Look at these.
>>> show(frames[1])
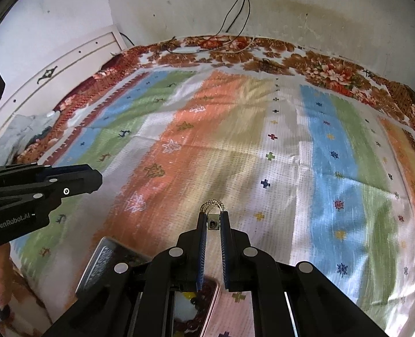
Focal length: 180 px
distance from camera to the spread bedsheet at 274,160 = 29.7 centimetres
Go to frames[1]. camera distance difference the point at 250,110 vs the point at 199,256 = 33.4 centimetres
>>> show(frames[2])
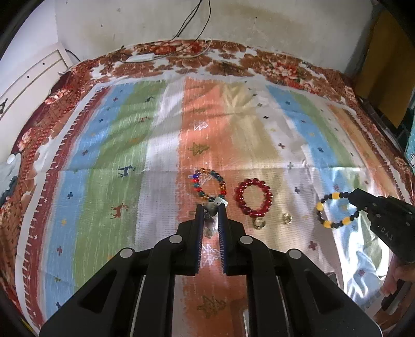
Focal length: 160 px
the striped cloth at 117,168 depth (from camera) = 27.5 centimetres
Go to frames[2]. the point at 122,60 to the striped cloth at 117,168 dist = 68.2 centimetres
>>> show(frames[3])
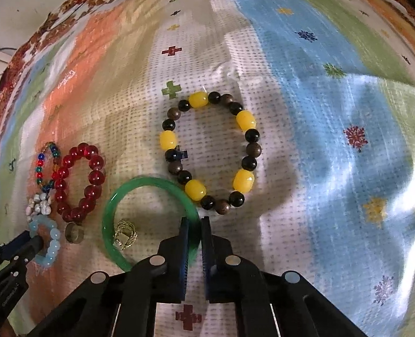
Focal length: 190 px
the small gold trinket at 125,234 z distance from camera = 12.3 centimetres
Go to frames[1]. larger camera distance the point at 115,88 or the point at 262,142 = the point at 115,88
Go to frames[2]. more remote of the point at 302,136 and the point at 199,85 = the point at 199,85
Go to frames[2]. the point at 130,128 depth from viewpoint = 34.2 centimetres
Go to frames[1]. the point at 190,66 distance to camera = 65.5 centimetres
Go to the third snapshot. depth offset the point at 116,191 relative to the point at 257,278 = 6.9 centimetres
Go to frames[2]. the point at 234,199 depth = 26.7 centimetres
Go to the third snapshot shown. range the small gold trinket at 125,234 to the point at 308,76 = 19.1 centimetres
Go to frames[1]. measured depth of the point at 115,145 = 36.9 centimetres
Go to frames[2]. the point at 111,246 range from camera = 19.4 centimetres
